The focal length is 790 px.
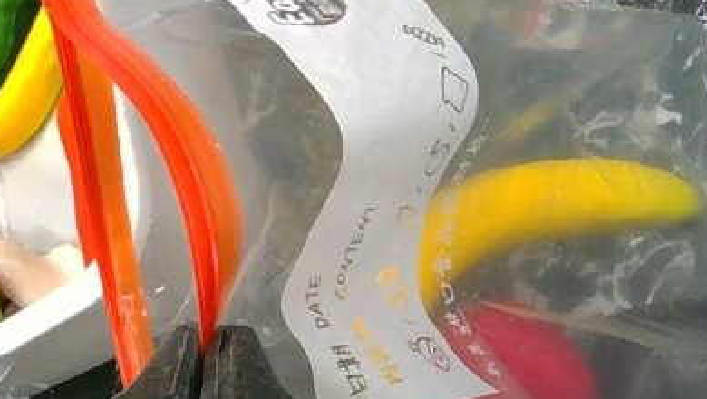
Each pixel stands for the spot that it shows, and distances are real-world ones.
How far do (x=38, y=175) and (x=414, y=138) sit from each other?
43.2 cm

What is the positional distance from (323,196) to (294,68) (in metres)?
0.030

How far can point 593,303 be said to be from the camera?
0.312 m

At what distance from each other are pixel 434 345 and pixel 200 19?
0.095 metres

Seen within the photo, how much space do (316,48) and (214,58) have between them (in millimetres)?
26

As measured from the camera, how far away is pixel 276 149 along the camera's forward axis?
0.169 metres

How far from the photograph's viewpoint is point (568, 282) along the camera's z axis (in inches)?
12.12

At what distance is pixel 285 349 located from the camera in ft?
0.529

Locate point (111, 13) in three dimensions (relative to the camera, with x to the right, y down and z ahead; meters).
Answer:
(-0.051, -0.039, 0.163)

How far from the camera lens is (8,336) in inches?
12.85

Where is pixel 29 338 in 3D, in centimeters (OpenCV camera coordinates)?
(-14.0, 6.0, 32.1)

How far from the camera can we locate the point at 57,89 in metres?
0.544

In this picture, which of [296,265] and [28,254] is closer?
[296,265]

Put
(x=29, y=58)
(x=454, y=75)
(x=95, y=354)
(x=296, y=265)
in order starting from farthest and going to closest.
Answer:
(x=29, y=58) > (x=95, y=354) > (x=454, y=75) > (x=296, y=265)

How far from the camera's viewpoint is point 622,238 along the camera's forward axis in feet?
1.062

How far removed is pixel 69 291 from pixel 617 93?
0.787 ft

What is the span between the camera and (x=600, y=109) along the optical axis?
0.336 m

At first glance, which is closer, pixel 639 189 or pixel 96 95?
pixel 96 95

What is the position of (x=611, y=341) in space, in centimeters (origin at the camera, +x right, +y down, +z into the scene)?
(9.6, 5.4, 30.9)

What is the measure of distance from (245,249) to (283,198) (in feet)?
0.065

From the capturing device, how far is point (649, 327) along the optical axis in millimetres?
318

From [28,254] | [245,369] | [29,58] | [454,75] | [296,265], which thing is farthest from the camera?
[29,58]

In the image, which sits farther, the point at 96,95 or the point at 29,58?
the point at 29,58
